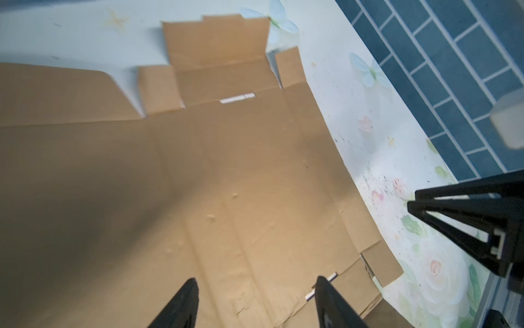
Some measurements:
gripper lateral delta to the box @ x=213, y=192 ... left by 5.0cm
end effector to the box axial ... 14.0cm
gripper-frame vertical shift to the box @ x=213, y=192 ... down by 3.0cm
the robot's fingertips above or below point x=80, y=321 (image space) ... above
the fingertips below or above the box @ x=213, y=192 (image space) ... below
